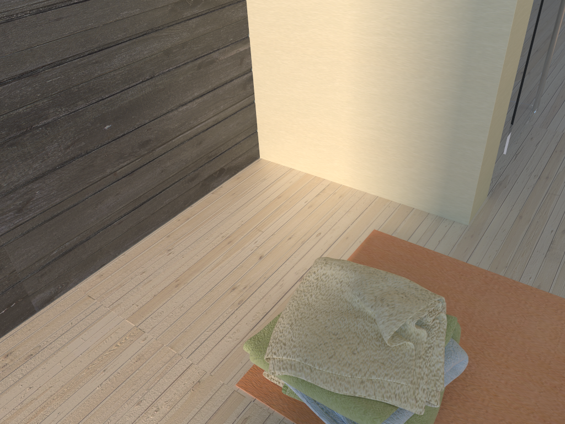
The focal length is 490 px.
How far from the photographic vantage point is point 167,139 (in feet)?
5.25

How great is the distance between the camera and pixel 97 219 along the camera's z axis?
1.47 m

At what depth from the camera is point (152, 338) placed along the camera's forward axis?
4.28 ft

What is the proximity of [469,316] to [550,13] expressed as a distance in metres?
1.22

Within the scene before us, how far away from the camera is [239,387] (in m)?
1.17

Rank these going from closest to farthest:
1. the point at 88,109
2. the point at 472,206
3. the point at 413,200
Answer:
the point at 88,109 < the point at 472,206 < the point at 413,200

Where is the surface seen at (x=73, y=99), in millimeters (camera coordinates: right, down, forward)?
(-549, -295, 1284)

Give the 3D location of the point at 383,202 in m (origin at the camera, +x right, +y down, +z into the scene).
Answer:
(0.36, -0.03, 1.76)

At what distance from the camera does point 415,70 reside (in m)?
1.46

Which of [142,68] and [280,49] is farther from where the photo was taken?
[280,49]

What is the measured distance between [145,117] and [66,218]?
0.38 metres

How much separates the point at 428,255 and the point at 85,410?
104 cm

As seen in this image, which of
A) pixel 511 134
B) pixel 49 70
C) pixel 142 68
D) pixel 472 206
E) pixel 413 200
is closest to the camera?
pixel 49 70

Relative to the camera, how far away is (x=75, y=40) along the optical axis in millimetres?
1238

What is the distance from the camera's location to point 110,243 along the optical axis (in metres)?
1.54

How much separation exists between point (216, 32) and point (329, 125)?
497 mm

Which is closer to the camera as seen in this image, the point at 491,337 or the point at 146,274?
the point at 491,337

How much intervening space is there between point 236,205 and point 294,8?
700 millimetres

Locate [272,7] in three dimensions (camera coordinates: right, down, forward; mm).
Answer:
(-34, -690, 1650)

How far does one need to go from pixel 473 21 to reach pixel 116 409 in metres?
1.32

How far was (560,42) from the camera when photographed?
307 centimetres

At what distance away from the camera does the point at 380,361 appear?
1017 millimetres

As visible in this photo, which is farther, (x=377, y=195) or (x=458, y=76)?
(x=377, y=195)
